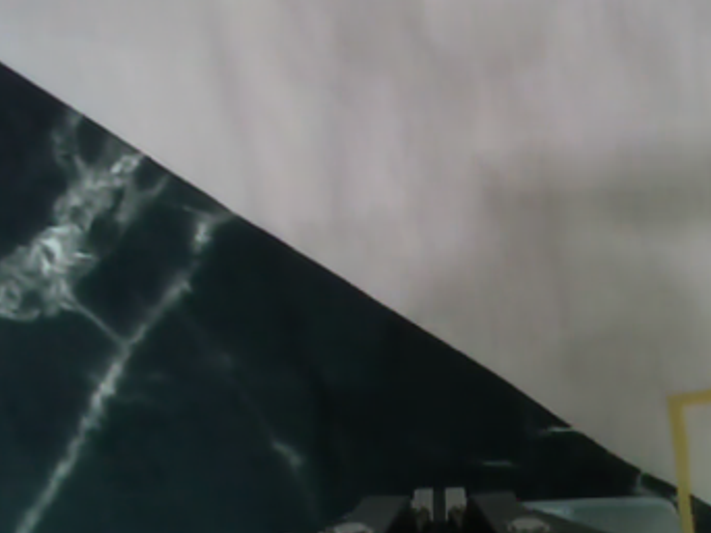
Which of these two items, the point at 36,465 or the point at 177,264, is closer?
the point at 177,264

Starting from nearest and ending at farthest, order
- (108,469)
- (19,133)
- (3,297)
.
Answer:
(19,133), (3,297), (108,469)

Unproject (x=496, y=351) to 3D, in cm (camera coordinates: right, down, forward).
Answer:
(5.3, 3.2, 35.0)

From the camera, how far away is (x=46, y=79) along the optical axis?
12.88 inches

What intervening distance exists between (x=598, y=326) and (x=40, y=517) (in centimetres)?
24.1

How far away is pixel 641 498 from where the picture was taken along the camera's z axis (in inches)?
14.51

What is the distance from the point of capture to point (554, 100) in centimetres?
31.0

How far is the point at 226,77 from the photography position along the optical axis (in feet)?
1.05

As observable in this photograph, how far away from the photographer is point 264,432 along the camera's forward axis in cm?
37.6

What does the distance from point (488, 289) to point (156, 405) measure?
0.452 feet

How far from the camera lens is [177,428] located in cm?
38.0

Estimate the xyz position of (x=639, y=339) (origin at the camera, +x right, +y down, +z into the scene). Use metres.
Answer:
(0.106, 0.027, 0.341)

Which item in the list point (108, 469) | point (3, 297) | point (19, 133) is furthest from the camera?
point (108, 469)

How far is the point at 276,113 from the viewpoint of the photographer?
322 mm

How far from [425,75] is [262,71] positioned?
0.06 meters

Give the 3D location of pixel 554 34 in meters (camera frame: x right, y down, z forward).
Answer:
(0.065, -0.076, 0.301)

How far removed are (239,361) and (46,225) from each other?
0.09 meters

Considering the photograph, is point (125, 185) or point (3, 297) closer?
point (125, 185)

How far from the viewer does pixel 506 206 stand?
0.33 metres

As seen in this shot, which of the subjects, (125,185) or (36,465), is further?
(36,465)

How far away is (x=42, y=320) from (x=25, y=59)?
0.10m

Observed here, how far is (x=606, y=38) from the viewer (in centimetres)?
29.9

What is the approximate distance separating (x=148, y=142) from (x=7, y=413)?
13.0 cm
